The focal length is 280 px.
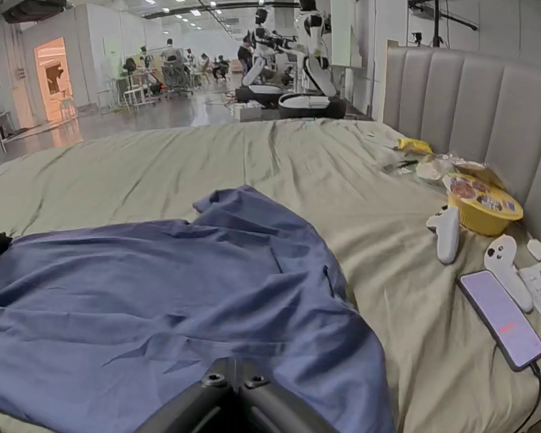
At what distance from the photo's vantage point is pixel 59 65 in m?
5.010

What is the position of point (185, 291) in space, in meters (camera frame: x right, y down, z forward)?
(-0.103, 0.091, 0.314)

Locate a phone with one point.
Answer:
(501, 320)

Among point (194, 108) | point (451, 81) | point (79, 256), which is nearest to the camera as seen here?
point (79, 256)

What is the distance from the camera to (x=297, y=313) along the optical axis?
0.260m

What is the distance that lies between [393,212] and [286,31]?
7.193m

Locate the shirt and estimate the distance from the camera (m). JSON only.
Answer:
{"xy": [124, 298], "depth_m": 0.298}

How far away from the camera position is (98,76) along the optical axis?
5444 mm

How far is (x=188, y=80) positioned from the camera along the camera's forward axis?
18.757 feet

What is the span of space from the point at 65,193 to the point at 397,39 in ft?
9.886

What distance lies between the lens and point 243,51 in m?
4.537

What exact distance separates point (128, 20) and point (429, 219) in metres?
8.206

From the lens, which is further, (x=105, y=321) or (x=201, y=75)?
(x=201, y=75)

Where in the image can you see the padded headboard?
(526, 153)

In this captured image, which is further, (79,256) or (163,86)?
(163,86)

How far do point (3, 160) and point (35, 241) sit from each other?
9.248 ft

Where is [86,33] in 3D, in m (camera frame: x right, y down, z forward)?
(-4.273, -4.681, 4.797)

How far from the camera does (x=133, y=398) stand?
0.188 meters

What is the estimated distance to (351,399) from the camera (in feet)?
0.601

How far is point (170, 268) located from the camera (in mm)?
352

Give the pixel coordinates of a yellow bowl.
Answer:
(486,209)
